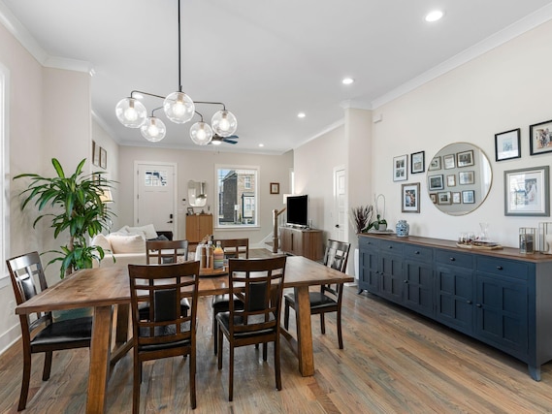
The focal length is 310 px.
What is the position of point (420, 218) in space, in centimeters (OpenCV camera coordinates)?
(192, 15, 401)

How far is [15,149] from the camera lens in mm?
3004

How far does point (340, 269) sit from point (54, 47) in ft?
12.5

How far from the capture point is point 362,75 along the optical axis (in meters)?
3.90

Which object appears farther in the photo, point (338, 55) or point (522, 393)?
point (338, 55)

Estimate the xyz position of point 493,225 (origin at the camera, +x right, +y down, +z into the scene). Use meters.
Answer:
(2.22, 0.19, 3.06)

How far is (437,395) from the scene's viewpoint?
6.82 feet

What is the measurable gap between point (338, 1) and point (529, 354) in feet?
10.4

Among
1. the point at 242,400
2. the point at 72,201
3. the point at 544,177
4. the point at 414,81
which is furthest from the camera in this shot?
the point at 414,81

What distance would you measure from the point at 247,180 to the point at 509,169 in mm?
6889

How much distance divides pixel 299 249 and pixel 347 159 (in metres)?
2.76

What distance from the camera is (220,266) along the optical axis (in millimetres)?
2547

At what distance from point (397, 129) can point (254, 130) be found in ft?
10.7

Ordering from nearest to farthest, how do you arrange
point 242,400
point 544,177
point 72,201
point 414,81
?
1. point 242,400
2. point 544,177
3. point 72,201
4. point 414,81

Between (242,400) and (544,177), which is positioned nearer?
(242,400)

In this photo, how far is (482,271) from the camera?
2.66 m

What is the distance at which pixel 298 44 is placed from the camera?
319 cm

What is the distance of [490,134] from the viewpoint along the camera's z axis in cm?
309

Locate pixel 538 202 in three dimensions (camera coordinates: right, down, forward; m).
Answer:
(2.33, -0.04, 2.64)

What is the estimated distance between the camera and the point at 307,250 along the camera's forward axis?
665 centimetres

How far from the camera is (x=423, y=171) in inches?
155

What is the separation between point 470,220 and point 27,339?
3.97 m
